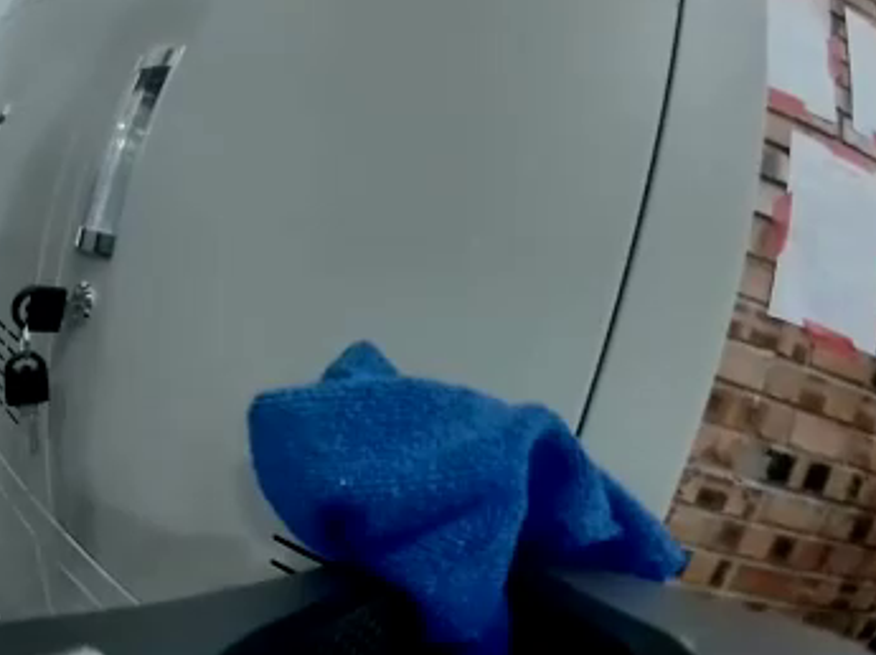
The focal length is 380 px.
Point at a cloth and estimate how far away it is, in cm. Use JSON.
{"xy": [430, 486], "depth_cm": 7.6}
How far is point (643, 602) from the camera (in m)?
0.062
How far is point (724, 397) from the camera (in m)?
0.485
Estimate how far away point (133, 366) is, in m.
0.130
